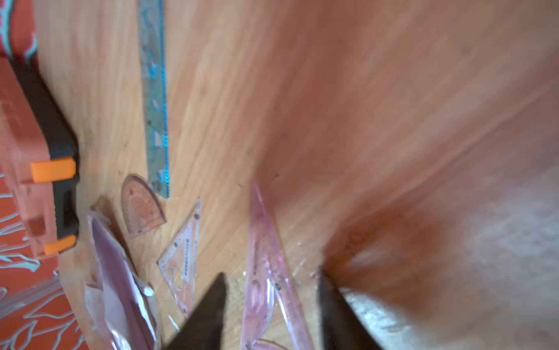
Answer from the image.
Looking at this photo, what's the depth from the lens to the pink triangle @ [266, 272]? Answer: It's roughly 0.119 meters from the lens.
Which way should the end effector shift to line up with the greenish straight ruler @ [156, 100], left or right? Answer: Easy: left.
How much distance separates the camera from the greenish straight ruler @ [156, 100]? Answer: I'd estimate 0.147 meters.
